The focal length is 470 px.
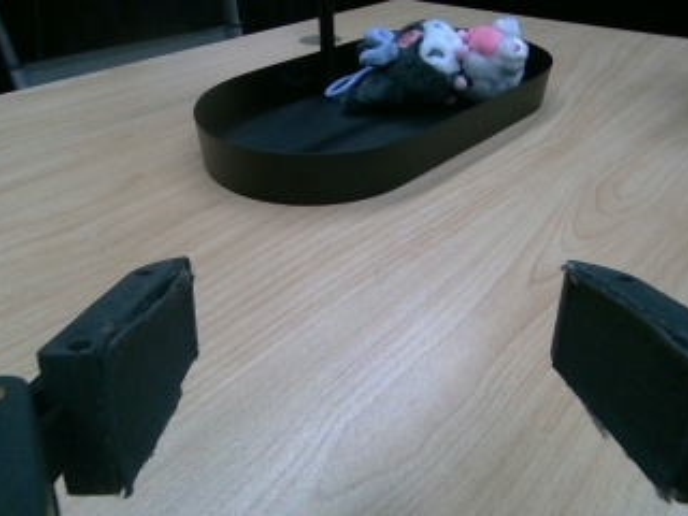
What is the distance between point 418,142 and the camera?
10.31 inches

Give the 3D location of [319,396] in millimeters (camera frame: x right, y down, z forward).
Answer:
(-9, 48, 160)

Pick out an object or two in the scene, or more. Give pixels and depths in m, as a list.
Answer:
- toy (431, 59): 0.328 m

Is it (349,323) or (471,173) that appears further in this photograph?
(471,173)

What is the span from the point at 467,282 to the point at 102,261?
0.17 meters

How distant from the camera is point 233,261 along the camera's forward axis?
21.9cm

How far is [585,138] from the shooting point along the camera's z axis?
0.32 metres

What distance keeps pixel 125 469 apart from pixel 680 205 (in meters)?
0.29

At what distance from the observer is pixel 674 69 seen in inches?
17.01

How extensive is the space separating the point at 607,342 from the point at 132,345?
7.7 centimetres

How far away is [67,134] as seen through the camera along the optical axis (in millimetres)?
337

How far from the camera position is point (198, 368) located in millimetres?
170

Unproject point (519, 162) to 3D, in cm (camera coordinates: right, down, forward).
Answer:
(10.9, -6.0, 29.4)

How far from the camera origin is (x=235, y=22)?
1.76m

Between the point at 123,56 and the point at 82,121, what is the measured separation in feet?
4.90

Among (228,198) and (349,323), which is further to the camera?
(228,198)

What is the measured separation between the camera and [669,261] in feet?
0.71

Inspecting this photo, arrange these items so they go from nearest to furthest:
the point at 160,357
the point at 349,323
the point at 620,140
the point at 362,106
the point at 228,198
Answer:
the point at 160,357
the point at 349,323
the point at 228,198
the point at 620,140
the point at 362,106
